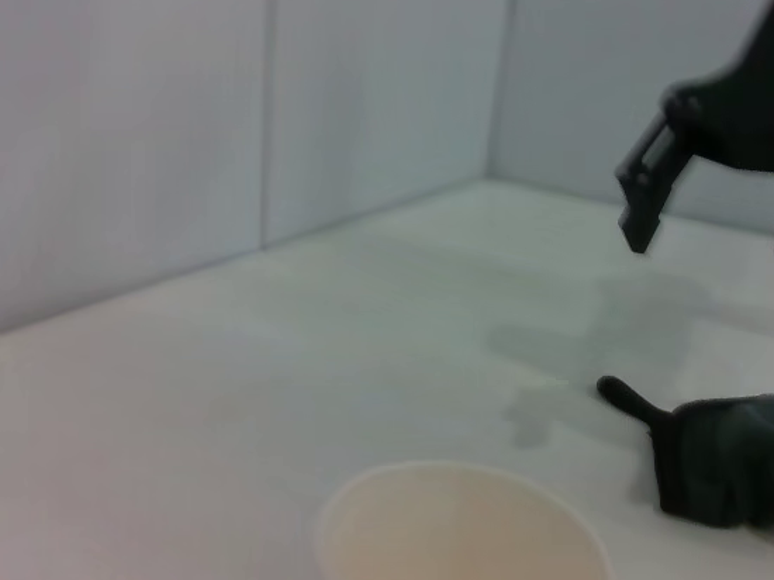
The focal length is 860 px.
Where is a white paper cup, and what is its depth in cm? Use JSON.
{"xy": [465, 562], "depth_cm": 33.1}
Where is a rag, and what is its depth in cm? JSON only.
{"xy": [739, 463], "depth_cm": 37.3}
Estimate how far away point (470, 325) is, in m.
0.550
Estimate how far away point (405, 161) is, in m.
0.790
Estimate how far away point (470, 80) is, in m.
0.852
